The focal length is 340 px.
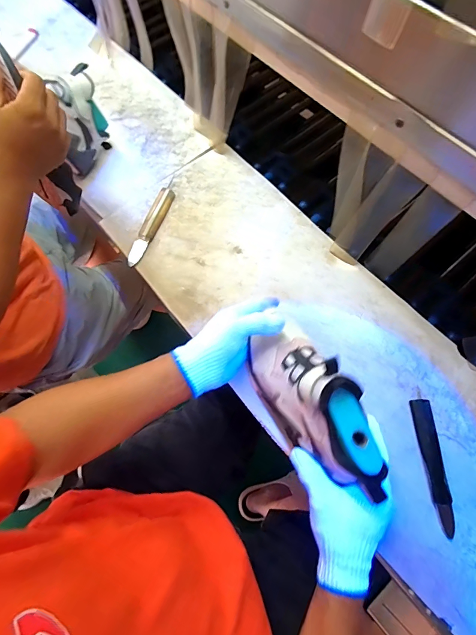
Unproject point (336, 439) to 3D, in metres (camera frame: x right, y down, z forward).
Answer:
(0.104, 0.128, 0.356)

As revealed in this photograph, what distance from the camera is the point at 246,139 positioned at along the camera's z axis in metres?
0.751

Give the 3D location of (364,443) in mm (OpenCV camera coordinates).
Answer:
(129, 129, 345)

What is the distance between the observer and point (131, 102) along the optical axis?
739 millimetres

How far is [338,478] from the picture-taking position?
0.397 meters

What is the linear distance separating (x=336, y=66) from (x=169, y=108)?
0.440 meters

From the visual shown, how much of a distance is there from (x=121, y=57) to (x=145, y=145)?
0.271m

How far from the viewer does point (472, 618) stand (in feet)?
1.315

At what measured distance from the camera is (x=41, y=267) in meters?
0.713

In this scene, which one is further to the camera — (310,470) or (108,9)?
(108,9)

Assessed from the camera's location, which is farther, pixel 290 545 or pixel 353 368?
pixel 290 545

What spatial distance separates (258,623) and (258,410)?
0.823 ft

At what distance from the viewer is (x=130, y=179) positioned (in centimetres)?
65.7

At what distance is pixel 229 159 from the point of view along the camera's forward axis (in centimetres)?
66.8

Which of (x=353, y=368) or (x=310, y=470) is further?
(x=353, y=368)

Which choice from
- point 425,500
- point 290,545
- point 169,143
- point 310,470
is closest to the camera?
point 310,470

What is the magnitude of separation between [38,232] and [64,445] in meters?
0.647

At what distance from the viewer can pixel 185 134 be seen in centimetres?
70.0

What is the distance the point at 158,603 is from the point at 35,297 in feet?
1.808

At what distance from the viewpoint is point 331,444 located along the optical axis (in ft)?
1.202

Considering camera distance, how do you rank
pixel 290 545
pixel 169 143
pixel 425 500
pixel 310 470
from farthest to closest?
pixel 169 143 > pixel 290 545 > pixel 425 500 > pixel 310 470

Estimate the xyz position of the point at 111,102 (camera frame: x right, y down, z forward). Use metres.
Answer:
(-0.281, -0.475, 0.749)

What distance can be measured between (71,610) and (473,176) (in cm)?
53.1
